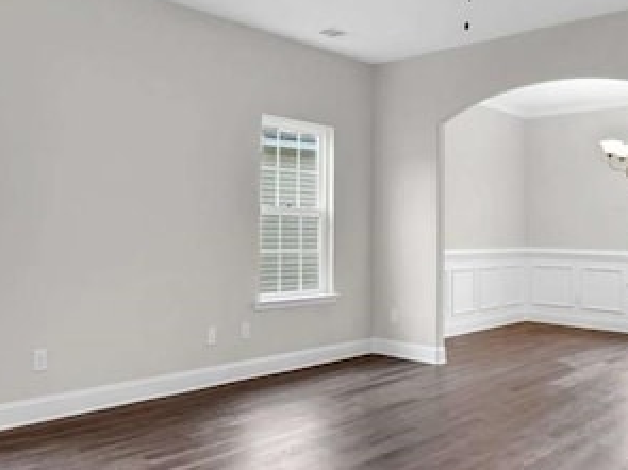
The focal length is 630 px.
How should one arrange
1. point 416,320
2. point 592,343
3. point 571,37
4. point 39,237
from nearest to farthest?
point 39,237, point 571,37, point 416,320, point 592,343

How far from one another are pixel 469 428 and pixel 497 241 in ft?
16.7

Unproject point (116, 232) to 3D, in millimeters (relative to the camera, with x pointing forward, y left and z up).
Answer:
(4272, 1385, 14)

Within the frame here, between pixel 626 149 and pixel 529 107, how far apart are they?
183cm

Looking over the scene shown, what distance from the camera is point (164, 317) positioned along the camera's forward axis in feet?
15.0

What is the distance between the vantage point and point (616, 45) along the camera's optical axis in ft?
16.6

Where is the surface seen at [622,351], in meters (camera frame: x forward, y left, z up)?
(6.90, -3.17, -1.22)

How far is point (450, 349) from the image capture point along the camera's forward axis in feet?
22.5

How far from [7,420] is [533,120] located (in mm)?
7931

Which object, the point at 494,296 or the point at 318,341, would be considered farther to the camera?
the point at 494,296

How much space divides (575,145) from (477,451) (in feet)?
20.6

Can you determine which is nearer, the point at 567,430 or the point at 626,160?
the point at 567,430

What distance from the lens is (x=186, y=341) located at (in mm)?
4734

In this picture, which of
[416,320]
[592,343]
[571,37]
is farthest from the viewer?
[592,343]

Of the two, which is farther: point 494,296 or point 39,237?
point 494,296

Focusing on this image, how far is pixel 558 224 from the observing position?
29.6 ft

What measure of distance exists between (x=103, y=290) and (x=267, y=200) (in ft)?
5.99

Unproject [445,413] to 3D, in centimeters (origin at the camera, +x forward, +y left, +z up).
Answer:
(439, -88, -122)

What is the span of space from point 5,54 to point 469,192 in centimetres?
602

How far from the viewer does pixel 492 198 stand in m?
8.74

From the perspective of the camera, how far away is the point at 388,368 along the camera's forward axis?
5740 mm

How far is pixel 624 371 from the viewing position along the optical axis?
5941mm

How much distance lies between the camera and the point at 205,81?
4896 mm
